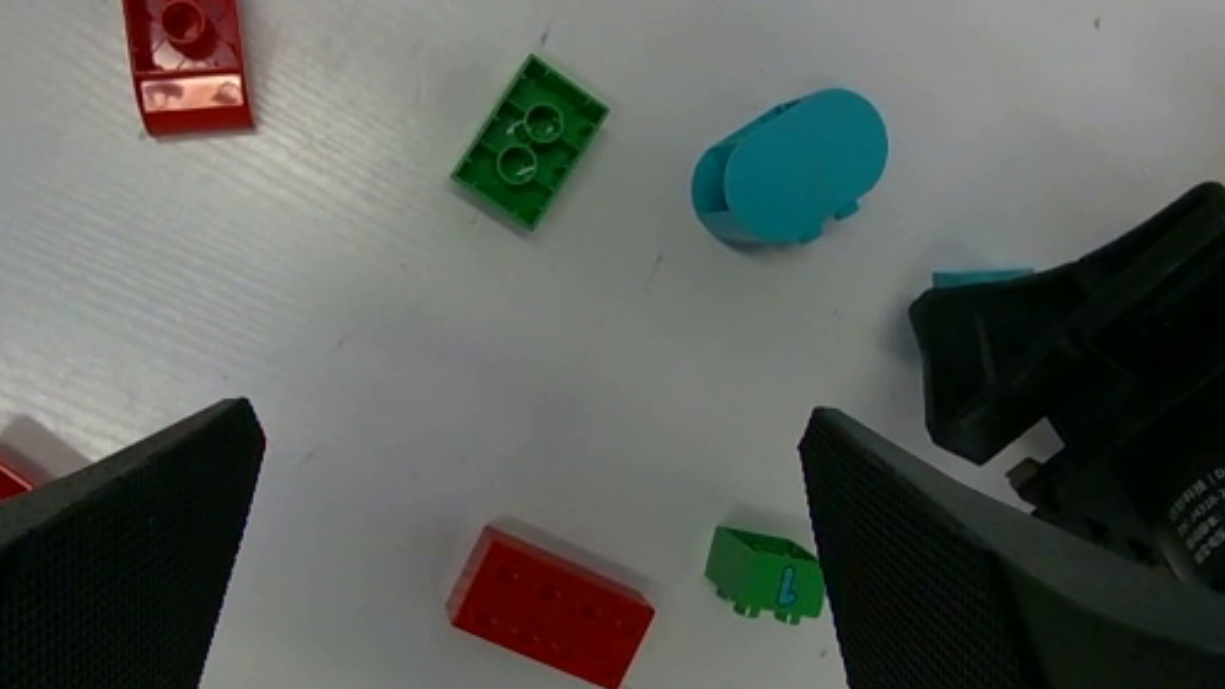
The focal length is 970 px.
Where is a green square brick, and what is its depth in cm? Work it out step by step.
Pixel: (530, 143)
Endpoints: (489, 206), (571, 80)
Apparent size = sqrt((571 - 489)**2 + (206 - 80)**2) = 150 px
Real size ~ 4.8 cm
Depth = focal length * real size / apparent size = 970 * 4.8 / 150 = 31.0 cm
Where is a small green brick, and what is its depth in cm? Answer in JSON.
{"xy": [766, 574], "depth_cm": 32.3}
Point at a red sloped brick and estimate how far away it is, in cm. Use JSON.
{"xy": [180, 30], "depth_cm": 28.6}
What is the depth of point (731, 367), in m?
0.347
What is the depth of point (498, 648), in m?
0.334
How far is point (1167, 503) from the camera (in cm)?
23.1
